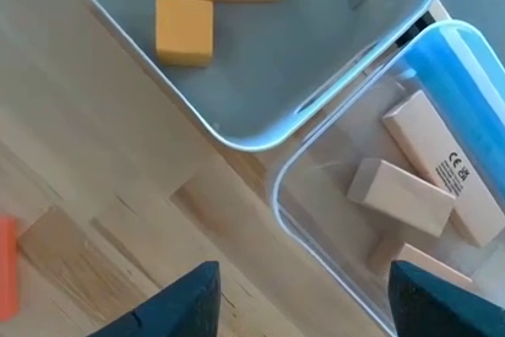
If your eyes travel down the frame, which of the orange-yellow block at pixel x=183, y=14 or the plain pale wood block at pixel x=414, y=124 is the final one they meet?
The plain pale wood block.

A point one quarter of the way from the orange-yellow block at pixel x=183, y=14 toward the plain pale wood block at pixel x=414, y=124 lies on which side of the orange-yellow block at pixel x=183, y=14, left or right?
Right.

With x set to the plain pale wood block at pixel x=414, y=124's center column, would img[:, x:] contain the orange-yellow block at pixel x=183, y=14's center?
No.

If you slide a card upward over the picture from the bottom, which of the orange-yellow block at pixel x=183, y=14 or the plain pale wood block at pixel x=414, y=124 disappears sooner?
The plain pale wood block.

